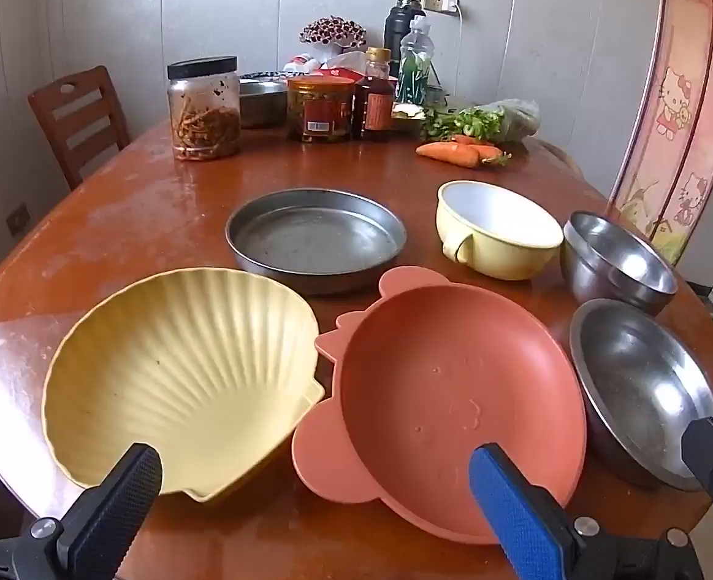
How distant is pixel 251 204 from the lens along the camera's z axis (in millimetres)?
306

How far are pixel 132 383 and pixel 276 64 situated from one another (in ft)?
4.04

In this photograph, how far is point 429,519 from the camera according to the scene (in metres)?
0.13

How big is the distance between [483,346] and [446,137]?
46.3cm

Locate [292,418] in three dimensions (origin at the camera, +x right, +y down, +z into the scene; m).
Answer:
(-0.029, 0.058, 0.163)

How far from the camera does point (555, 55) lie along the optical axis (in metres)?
1.10

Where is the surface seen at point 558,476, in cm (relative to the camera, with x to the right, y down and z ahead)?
(9.8, 8.3, 14.3)

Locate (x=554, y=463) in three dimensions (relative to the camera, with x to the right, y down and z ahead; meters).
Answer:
(0.100, 0.081, 0.153)

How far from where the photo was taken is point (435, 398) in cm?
19.1

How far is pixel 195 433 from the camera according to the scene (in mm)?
160

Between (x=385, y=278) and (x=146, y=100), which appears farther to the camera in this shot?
(x=146, y=100)

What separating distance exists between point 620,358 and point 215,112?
0.49 m

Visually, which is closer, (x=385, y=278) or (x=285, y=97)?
(x=385, y=278)

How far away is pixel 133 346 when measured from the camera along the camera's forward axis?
0.19 m

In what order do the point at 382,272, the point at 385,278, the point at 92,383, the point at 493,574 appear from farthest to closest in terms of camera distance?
the point at 382,272
the point at 385,278
the point at 92,383
the point at 493,574

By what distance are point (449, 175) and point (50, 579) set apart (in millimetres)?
519

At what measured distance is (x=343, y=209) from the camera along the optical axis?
1.119ft

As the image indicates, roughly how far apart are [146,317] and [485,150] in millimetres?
504

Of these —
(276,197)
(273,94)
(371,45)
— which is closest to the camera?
(276,197)

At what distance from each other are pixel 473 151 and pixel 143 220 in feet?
1.41

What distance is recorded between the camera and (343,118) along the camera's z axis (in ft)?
1.70

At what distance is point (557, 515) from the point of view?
67 millimetres

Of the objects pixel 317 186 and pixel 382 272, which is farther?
pixel 317 186
